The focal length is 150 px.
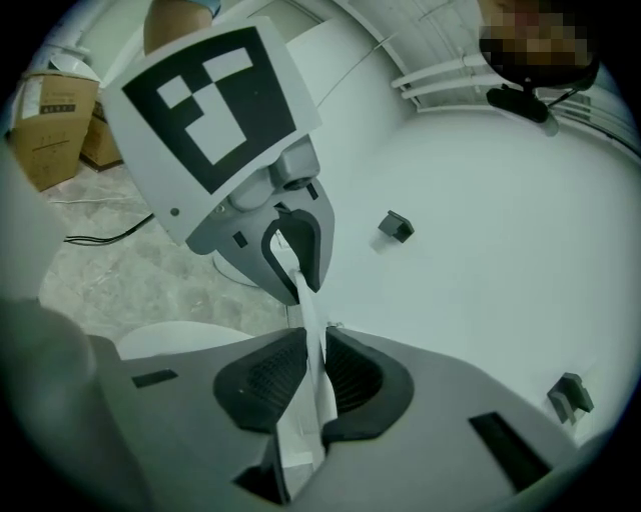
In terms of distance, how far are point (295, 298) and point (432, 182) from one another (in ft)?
3.787

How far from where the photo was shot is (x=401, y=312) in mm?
649

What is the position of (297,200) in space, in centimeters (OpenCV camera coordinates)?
(-1.8, -4.7, 12.7)

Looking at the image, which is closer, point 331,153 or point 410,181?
point 410,181

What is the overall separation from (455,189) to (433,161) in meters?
0.368

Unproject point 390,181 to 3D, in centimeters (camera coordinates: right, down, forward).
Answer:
(58.9, -60.5, 111.5)

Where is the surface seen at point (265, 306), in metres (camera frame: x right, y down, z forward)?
(-0.405, 0.399, 1.105)

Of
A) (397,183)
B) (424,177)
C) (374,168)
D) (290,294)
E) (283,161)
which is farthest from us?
(374,168)

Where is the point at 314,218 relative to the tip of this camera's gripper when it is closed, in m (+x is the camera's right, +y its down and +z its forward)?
(0.004, -0.087, 0.032)

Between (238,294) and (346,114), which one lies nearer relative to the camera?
(238,294)

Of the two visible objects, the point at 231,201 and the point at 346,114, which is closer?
the point at 231,201

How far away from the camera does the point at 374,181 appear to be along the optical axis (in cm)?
126.4

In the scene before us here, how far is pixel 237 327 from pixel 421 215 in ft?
4.216

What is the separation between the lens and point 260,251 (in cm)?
11.8

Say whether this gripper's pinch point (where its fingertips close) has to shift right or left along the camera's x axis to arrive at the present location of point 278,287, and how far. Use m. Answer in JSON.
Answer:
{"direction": "left", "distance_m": 0.029}

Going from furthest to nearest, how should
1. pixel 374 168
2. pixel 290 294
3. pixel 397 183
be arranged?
1. pixel 374 168
2. pixel 397 183
3. pixel 290 294

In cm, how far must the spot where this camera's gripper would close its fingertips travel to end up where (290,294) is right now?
4.4

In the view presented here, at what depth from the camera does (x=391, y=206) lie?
0.998m

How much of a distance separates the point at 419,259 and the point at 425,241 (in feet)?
0.358

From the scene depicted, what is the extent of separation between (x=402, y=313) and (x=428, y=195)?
0.740 meters

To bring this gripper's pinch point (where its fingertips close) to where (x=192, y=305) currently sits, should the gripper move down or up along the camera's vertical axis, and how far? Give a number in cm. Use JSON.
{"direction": "down", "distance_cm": 22.5}

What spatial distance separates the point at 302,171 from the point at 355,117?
185.8 centimetres

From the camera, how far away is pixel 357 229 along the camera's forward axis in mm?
1142

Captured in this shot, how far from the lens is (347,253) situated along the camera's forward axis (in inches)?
43.24

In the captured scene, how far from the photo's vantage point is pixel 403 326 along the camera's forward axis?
61.0 centimetres

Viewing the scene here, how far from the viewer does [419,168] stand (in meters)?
0.949

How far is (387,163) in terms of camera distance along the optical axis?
1.253 m
